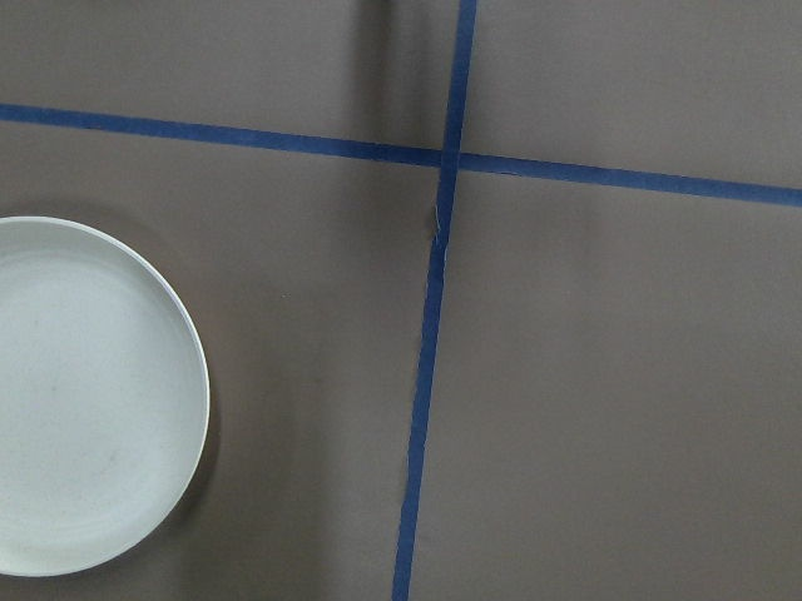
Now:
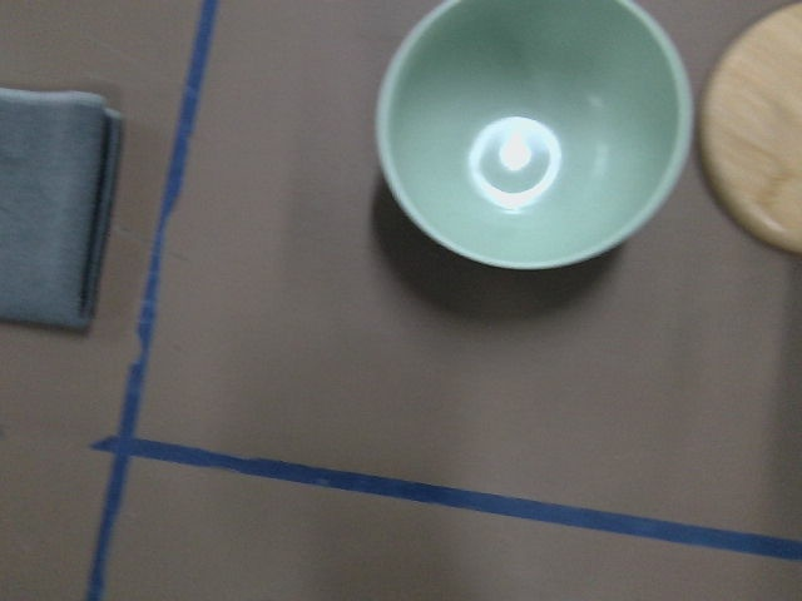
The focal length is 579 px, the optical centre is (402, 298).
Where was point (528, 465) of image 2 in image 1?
[98, 86]
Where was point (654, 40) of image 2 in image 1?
out of view
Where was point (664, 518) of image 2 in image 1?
[211, 128]
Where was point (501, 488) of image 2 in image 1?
[76, 107]
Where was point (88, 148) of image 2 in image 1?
out of view
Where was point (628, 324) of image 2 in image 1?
out of view
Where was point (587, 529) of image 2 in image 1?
[147, 139]
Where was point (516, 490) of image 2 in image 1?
[88, 108]
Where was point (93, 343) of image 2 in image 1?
out of view
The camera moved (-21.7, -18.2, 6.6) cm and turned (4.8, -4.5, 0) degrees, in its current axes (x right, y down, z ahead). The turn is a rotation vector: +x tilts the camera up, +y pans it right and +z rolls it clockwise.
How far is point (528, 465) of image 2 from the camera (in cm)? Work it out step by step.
In image 1: (98, 86)
Lens distortion: small
Without the rotation = (98, 86) rotated by (-4.8, 4.5, 0) degrees = (161, 146)
Shift in x = 161 - 528 = -367 px
Pixels from centre = 161 - 402 = -241 px
Depth = (focal length × move right - pixels from centre × move ahead) / shift = (579 × (-21.7) - (-241) × 6.6) / (-367) = (-12564.3 - (-1590.6)) / (-367) = -10973.7 / (-367) = 29.9 cm
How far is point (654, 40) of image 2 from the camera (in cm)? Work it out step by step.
In image 1: out of view, so can't triangulate
Depth by eye ≈ 26.6 cm
